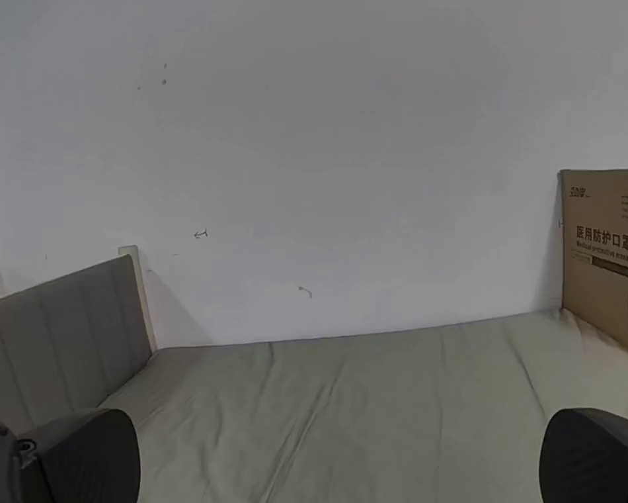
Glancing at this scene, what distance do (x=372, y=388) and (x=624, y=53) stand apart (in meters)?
1.530

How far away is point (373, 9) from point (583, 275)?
1.129 meters

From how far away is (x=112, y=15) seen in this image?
1125mm

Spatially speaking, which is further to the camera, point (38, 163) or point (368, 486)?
point (38, 163)

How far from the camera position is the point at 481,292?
1.201m

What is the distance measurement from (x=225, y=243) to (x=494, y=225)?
90.5 centimetres

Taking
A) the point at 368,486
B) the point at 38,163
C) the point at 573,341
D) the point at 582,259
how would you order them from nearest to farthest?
the point at 368,486
the point at 573,341
the point at 582,259
the point at 38,163

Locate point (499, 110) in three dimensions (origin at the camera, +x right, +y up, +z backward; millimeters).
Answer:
(615, 472, -1095)

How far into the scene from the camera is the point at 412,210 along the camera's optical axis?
3.858 ft

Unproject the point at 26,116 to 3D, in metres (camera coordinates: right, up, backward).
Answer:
(-1.209, 0.545, -1.207)

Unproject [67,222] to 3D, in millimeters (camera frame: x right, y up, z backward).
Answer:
(-955, 104, -1261)

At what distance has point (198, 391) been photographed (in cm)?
93.6

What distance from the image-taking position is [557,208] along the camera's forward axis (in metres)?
1.133

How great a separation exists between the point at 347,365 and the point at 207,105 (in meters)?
0.929

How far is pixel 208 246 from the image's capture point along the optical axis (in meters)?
1.239

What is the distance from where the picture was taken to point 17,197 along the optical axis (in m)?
1.263

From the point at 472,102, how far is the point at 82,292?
1.319 meters

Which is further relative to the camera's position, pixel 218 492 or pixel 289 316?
pixel 289 316

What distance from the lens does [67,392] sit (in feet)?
2.527

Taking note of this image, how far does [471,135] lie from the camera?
1120mm

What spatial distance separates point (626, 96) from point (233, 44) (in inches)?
58.08

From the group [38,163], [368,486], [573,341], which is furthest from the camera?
[38,163]
